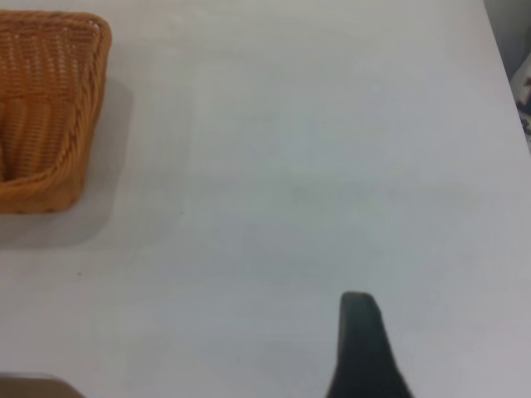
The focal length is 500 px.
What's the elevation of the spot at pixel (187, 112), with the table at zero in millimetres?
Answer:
0
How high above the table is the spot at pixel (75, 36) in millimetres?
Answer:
71
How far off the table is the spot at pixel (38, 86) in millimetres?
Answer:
19
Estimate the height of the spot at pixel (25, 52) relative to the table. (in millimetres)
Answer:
50
